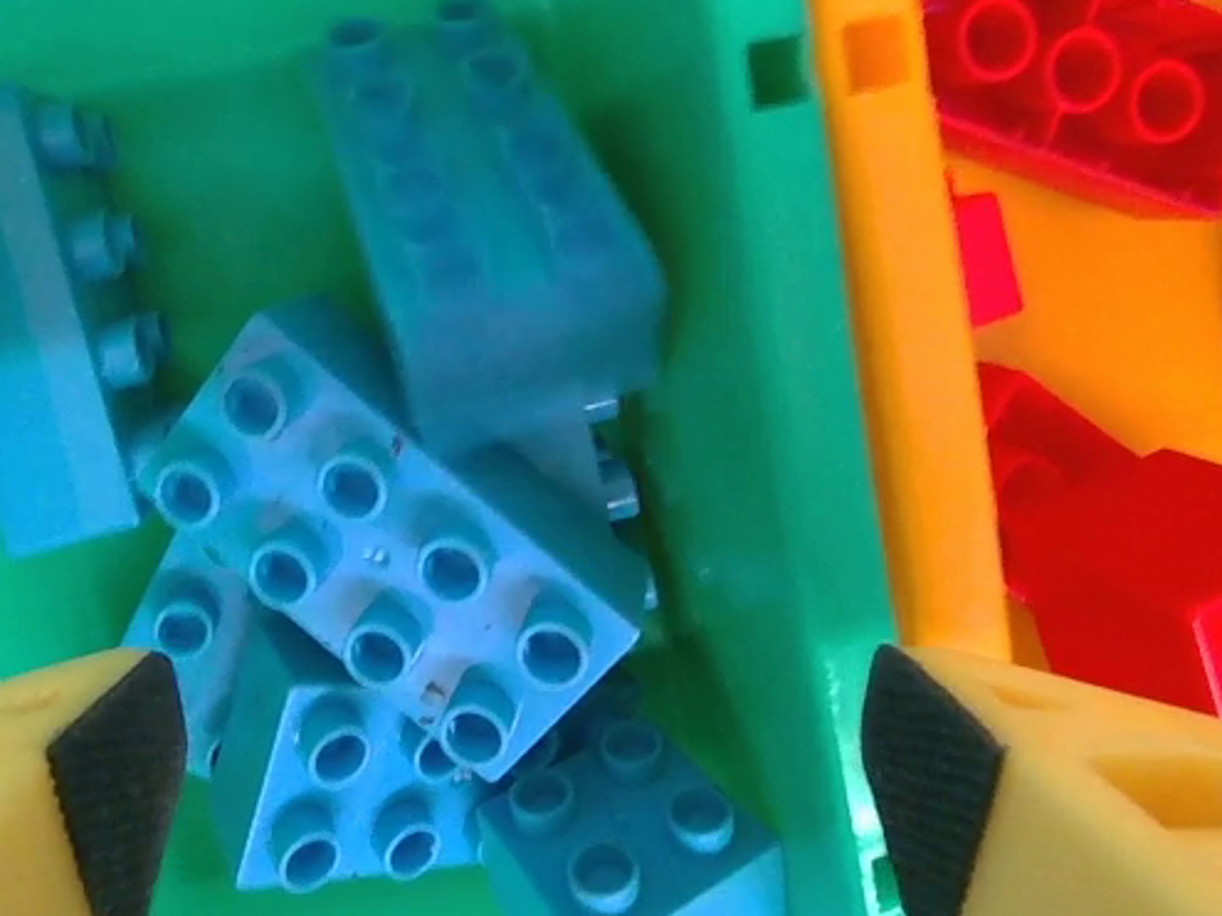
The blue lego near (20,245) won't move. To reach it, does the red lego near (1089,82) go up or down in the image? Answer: Down
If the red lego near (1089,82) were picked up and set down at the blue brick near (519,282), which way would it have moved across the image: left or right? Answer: Left
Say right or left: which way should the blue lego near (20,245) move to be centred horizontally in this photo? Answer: Right
